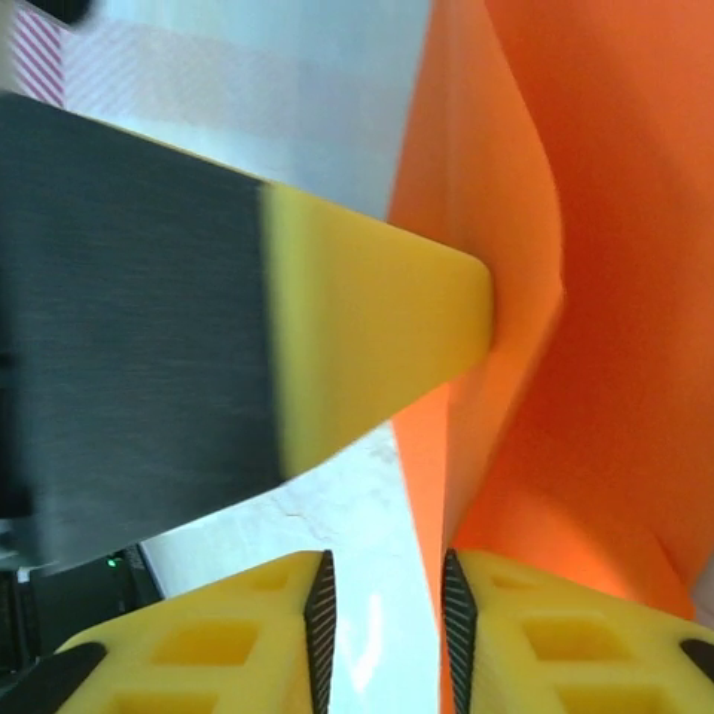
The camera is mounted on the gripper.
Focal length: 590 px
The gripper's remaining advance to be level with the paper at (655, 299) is fifteen millimetres.
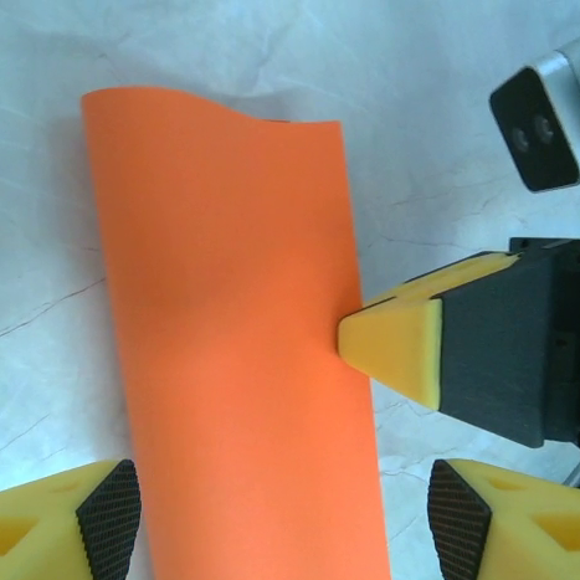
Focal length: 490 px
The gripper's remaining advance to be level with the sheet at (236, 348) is sixty-three millimetres.
